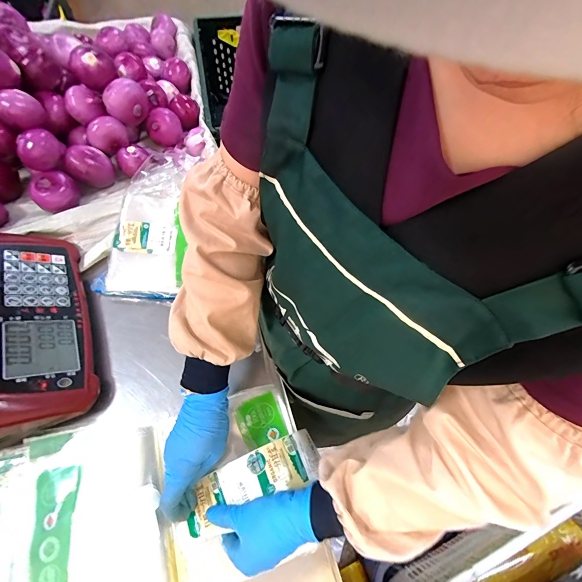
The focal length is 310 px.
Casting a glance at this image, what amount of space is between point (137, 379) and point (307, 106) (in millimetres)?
470

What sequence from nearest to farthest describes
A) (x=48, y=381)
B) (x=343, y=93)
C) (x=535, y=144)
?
(x=535, y=144)
(x=343, y=93)
(x=48, y=381)

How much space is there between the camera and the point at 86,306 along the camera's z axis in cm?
51.7

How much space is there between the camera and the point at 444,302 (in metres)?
0.211

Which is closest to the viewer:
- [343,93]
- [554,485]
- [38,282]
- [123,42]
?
[343,93]

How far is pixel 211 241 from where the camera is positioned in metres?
0.343

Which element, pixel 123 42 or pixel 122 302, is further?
pixel 123 42

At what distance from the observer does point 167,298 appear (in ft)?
1.797

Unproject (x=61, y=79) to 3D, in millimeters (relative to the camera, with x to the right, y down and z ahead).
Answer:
(-483, -445, 641)

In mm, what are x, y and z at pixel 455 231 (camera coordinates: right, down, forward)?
(102, -37, 190)

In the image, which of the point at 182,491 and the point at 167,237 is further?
the point at 167,237

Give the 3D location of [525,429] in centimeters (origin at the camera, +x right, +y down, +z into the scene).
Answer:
(18.5, 10.9, 24.0)

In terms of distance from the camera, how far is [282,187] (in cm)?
25.6

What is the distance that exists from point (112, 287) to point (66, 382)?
0.171 metres

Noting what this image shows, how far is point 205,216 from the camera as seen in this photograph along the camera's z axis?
340mm

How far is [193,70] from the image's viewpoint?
2.657 feet

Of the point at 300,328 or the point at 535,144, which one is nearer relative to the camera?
the point at 535,144

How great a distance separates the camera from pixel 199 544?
390 millimetres

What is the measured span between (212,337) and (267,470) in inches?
7.60

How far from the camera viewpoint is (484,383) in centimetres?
24.0

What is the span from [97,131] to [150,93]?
162 millimetres

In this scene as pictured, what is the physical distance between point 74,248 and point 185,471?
44.8 cm

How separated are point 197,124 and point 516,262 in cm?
77.9
